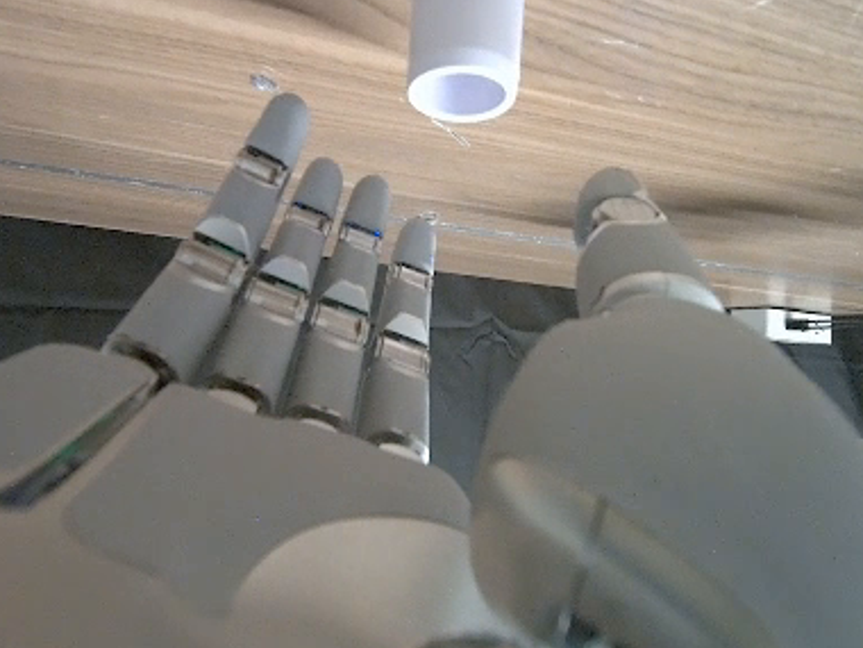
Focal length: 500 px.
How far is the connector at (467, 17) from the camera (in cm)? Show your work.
True size ≈ 3.1 cm
Edge pixels: (411, 13), (522, 21)
Apparent size = √((522 - 411)² + (21 - 13)²) = 111 px
Distance from the camera = focal length · true size / apparent size = 500 · 3.1 / 111 = 14.0 cm
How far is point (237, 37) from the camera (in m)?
0.212
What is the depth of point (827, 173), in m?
0.294
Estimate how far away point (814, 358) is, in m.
0.915
